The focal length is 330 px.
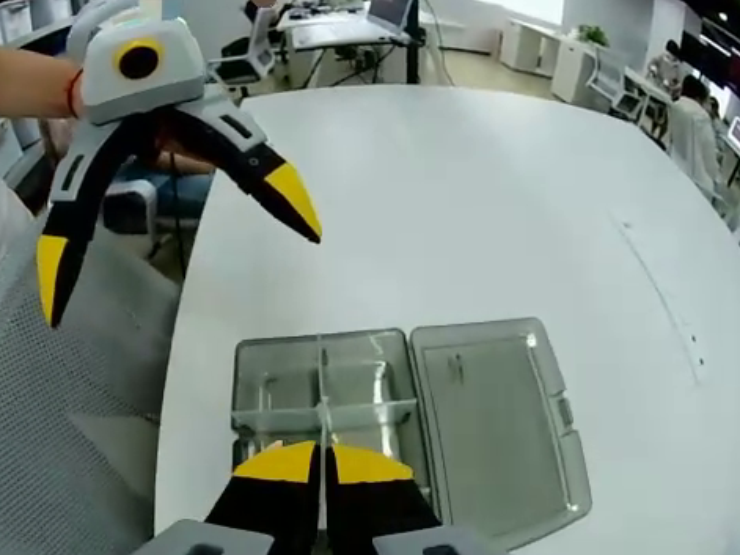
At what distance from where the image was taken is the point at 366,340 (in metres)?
0.220

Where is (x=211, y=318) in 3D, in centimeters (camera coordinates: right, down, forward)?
(-14.0, 3.6, 27.0)

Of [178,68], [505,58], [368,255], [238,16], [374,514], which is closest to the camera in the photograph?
[374,514]

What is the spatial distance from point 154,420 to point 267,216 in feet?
0.805

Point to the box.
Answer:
[247,385]

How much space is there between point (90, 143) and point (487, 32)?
5170mm

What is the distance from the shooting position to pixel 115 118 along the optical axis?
14.0cm

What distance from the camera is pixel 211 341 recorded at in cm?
25.5

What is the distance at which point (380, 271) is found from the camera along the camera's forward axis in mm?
310

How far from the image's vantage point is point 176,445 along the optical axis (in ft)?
0.641

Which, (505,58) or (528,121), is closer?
(528,121)

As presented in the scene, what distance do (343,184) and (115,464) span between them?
378 millimetres

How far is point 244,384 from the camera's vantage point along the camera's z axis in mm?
199

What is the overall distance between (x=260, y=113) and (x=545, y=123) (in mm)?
584

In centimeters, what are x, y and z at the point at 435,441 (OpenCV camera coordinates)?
(4.4, 10.1, 18.8)

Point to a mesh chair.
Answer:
(57, 433)

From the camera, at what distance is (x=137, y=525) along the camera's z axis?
0.492ft

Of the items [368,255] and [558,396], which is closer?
[558,396]

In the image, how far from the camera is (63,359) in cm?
16.2
